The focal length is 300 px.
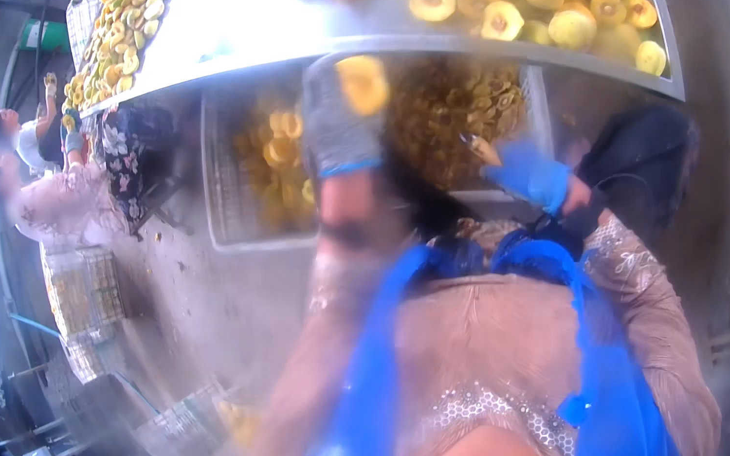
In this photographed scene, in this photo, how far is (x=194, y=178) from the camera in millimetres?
1063

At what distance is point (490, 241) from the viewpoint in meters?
0.362

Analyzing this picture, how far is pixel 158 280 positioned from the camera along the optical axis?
55.82 inches

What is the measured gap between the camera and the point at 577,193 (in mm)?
275

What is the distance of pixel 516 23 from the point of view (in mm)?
287

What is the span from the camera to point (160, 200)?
1216mm

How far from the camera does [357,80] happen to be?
0.272 metres

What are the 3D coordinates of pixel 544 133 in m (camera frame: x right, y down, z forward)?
(0.312, -0.162, 0.434)

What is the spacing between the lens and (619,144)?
290 millimetres

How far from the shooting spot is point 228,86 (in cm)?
72.6
